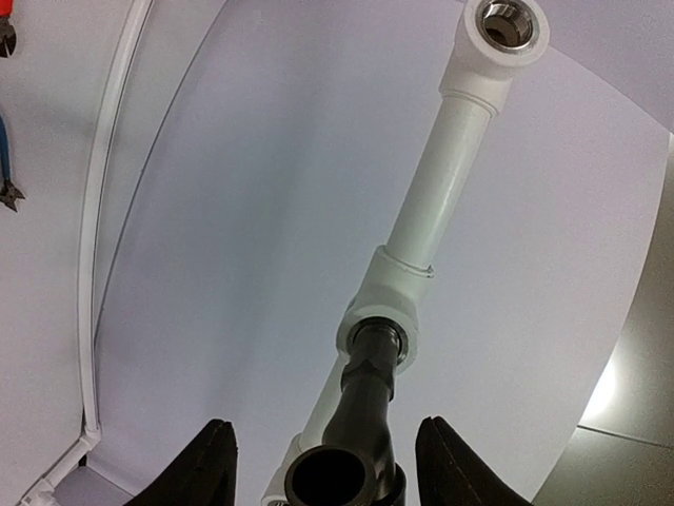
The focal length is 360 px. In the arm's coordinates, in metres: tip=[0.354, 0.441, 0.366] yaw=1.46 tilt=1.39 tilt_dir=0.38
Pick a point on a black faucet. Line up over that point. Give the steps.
Black faucet: at (369, 390)
Where the gripper would land: (327, 438)
Offset right in the picture ~ 0.012 m
Offset up in the picture ~ -0.019 m (measured in the arm's xy plane; from this camera angle, the point appears above the landing spot)
Picture right, in the arm's axes = (cos(yaw), sin(yaw)) = (cos(1.46), sin(1.46)) = (0.111, 0.994)
Picture up, in the arm's axes = (-sin(yaw), cos(yaw)) = (-0.994, 0.111)
Move = offset right * picture right + offset up * picture up = 0.012 * (0.111, 0.994) + (-0.019) * (-0.994, 0.111) = (0.020, 0.010) m
Target = tip + move = (0.354, 0.441) + (0.020, 0.010) = (0.374, 0.451) m
Distance to move = sqrt(0.020**2 + 0.010**2) = 0.022 m
Lined up before the move (within 0.02 m)? 0.022 >= 0.02, so no
